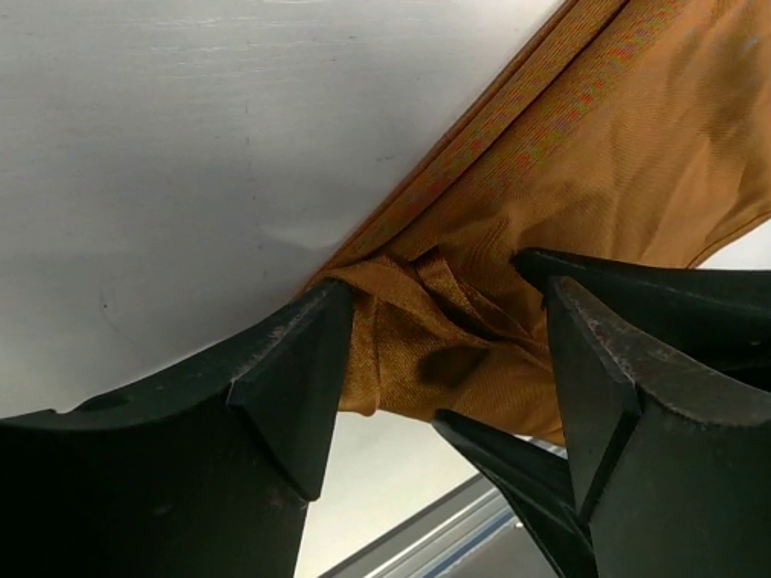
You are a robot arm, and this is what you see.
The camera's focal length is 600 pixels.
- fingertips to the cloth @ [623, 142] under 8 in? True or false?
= True.
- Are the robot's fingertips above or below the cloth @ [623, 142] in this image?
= Below.
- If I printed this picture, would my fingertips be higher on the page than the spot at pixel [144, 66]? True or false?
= False.
